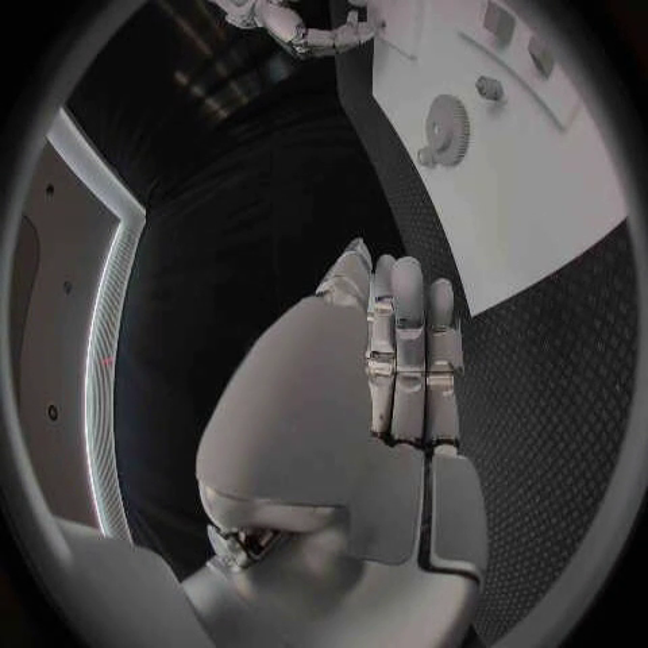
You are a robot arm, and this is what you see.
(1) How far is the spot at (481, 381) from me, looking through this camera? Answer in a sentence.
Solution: The spot at (481, 381) is at a depth of 0.16 m.
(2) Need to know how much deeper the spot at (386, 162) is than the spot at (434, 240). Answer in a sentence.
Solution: The additional distance from the camera to the spot at (386, 162), beyond the spot at (434, 240), is 0.08 m.
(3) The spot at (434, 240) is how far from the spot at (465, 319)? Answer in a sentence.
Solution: Going straight from the spot at (465, 319) to the spot at (434, 240) covers 0.10 m.
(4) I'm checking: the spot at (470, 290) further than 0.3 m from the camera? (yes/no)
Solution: no
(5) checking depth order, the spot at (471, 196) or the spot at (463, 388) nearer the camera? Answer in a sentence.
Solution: Between the spot at (471, 196) and the spot at (463, 388), the one closer to the camera is the spot at (471, 196).
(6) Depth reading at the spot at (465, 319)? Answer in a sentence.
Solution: The picture puts the spot at (465, 319) at a depth of 0.18 m.
